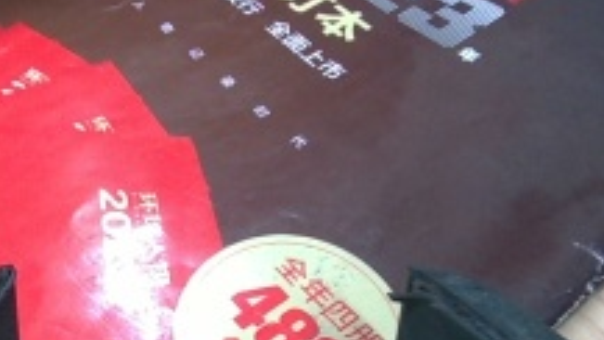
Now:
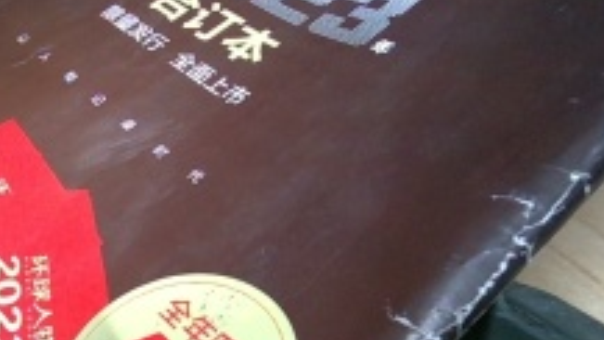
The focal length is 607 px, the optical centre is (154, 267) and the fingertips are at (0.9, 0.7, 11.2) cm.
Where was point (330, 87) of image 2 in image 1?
[423, 81]
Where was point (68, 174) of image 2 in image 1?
[170, 120]
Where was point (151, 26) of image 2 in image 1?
out of view
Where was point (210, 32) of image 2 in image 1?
[303, 5]
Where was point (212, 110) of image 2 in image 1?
[310, 80]
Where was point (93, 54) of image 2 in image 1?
[188, 9]
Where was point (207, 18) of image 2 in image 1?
out of view
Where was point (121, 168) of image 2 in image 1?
[223, 122]
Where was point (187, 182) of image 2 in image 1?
[291, 146]
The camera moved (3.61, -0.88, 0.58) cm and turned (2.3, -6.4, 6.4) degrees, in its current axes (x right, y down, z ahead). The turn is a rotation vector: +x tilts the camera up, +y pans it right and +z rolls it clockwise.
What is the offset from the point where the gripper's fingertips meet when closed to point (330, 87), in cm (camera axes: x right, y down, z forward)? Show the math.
Same point in image 1: (423, 81)
Lens distortion: small
With the camera's turn undone = (423, 81) rotated by (-2.3, 6.4, -6.4) degrees = (482, 64)
Shift in x = 482 - 330 = 152 px
Pixels from centre = 482 - 154 = 328 px
Depth = (focal length * move right - pixels from centre * move ahead) / shift = (607 * 3.61 - 328 * 0.58) / 152 = (2191.27 - 190.24) / 152 = 2001.03 / 152 = 13.2 cm
Right of the camera = (x - centre x) * depth / focal length = (330 - 154) * 13.2 / 607 = 3.8 cm
Down from the camera = (y - centre y) * depth / focal length = (87 - 267) * 13.2 / 607 = -3.9 cm
From the fingertips = (right, down, depth) - fingertips = (3.8, -3.9, 13.2) - (0.9, 0.7, 11.2) = (2.9, -4.6, 2.0) cm
Is that point where the fingertips would close? no
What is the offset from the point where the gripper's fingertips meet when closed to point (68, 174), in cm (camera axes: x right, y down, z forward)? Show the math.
Same point in image 1: (170, 120)
Lens distortion: small
With the camera's turn undone = (170, 120) rotated by (-2.3, 6.4, -6.4) degrees = (223, 140)
Shift in x = 223 - 68 = 155 px
Pixels from centre = 223 - 154 = 69 px
Depth = (focal length * move right - pixels from centre * move ahead) / shift = (607 * 3.61 - 69 * 0.58) / 155 = (2191.27 - 40.02) / 155 = 2151.25 / 155 = 13.9 cm
Right of the camera = (x - centre x) * depth / focal length = (68 - 154) * 13.9 / 607 = -2.0 cm
Down from the camera = (y - centre y) * depth / focal length = (174 - 267) * 13.9 / 607 = -2.1 cm
From the fingertips = (right, down, depth) - fingertips = (-2.0, -2.1, 13.9) - (0.9, 0.7, 11.2) = (-2.9, -2.8, 2.7) cm
Is that point where the fingertips would close? no
